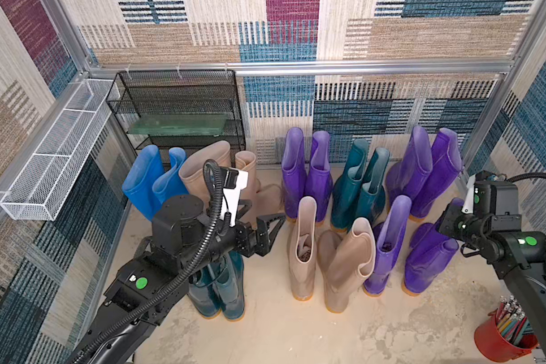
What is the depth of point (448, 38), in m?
0.92
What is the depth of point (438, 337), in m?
0.85
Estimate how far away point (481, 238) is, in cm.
55.3
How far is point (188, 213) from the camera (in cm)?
45.8
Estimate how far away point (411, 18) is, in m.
0.87
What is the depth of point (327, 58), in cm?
96.2
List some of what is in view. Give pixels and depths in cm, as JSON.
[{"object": "teal boot at back", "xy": [345, 188], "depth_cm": 86.5}, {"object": "blue rain boot standing", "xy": [144, 172], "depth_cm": 84.2}, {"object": "white wire mesh basket", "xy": [40, 190], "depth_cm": 72.0}]
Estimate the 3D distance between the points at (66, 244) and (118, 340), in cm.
57.6
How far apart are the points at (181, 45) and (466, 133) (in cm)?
95.8
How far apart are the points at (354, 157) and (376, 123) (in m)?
0.29
